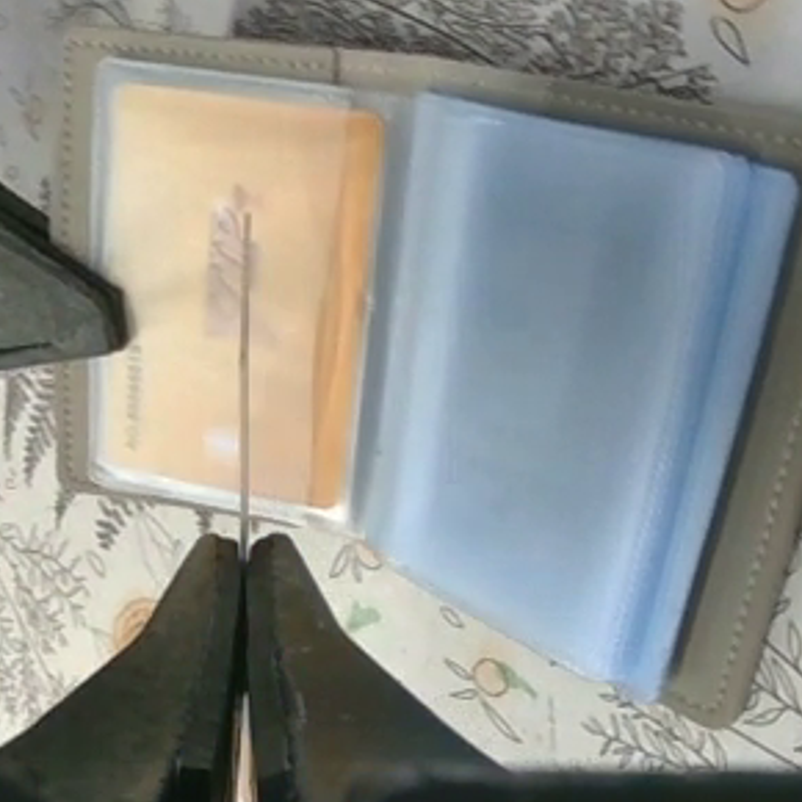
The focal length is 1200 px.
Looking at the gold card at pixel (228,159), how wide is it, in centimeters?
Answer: It's about 5.2 centimeters across.
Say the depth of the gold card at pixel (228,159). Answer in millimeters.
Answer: 236 millimeters.
